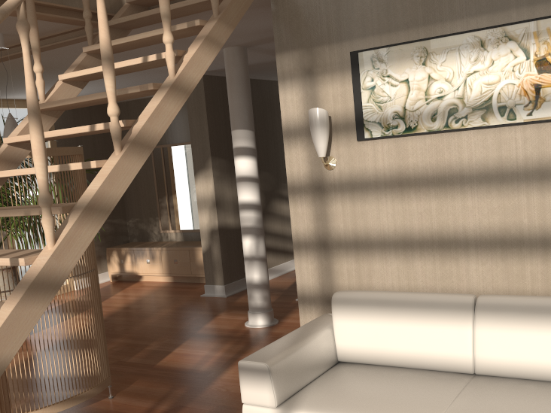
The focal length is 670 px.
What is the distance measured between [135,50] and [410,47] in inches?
101

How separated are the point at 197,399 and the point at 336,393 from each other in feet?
4.80

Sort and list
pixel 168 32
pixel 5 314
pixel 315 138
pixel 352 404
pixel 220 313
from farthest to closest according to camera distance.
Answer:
pixel 220 313
pixel 315 138
pixel 168 32
pixel 352 404
pixel 5 314

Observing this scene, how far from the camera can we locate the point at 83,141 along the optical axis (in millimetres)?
8628

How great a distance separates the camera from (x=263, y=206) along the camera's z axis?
7.92 metres

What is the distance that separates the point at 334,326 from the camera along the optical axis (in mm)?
3420

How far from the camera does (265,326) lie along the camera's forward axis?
5.75m

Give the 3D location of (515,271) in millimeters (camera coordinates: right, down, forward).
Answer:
(1212, 331, 3407)

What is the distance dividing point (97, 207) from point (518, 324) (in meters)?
1.89

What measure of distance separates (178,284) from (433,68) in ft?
17.5

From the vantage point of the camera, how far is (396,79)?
3594 mm

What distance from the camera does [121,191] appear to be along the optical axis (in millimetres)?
2811

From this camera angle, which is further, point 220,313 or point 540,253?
point 220,313

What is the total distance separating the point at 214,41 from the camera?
344 centimetres

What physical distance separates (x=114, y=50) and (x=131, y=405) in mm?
2180

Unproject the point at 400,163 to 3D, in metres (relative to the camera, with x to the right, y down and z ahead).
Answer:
(0.67, -0.23, 3.65)

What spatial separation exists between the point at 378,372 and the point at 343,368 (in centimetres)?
19

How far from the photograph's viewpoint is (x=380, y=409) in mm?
2751

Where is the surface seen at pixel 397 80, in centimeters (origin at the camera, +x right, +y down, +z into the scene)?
(64, -67, 359)

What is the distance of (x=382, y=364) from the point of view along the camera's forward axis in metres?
3.28

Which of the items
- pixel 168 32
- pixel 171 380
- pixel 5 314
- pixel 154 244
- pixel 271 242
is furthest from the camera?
pixel 154 244

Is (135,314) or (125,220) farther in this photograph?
(125,220)

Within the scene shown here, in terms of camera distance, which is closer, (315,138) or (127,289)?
(315,138)
